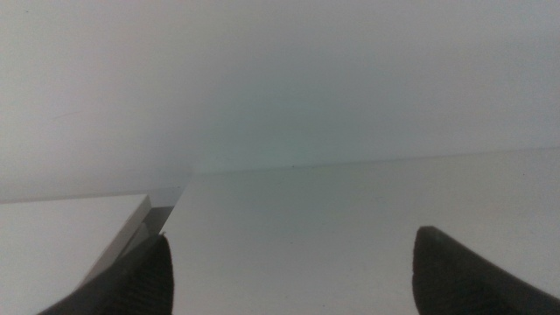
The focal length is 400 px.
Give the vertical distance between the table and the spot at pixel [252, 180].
Roughly 0.000 metres.

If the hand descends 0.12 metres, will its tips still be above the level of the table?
Yes.

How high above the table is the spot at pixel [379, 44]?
Roughly 0.188 metres.

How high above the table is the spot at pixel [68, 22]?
Roughly 0.265 metres.

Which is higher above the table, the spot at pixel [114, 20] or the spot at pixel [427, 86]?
The spot at pixel [114, 20].

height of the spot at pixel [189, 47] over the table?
Roughly 0.213 metres.

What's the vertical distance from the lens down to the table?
Roughly 0.272 metres.

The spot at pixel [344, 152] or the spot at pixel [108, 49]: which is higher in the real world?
The spot at pixel [108, 49].

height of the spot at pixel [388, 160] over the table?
Roughly 0.000 metres.

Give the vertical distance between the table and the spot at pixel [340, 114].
Roughly 0.086 metres.

